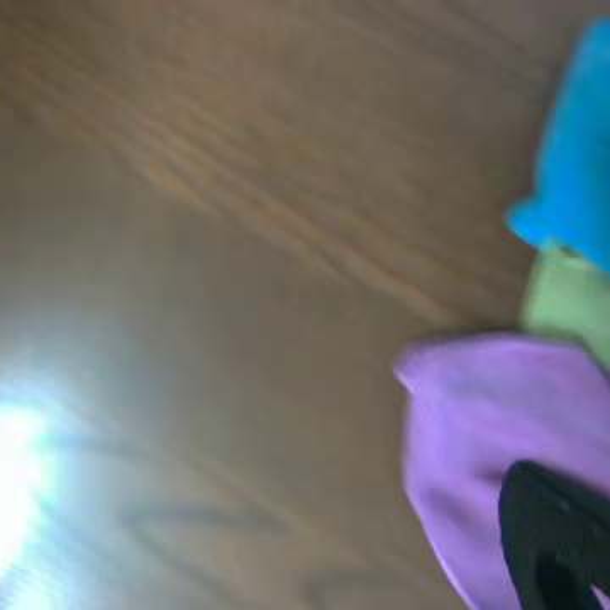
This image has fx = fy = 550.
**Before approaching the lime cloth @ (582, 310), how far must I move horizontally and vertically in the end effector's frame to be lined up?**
25.0 cm right, 9.4 cm down

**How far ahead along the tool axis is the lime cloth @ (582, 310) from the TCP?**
27.9 cm

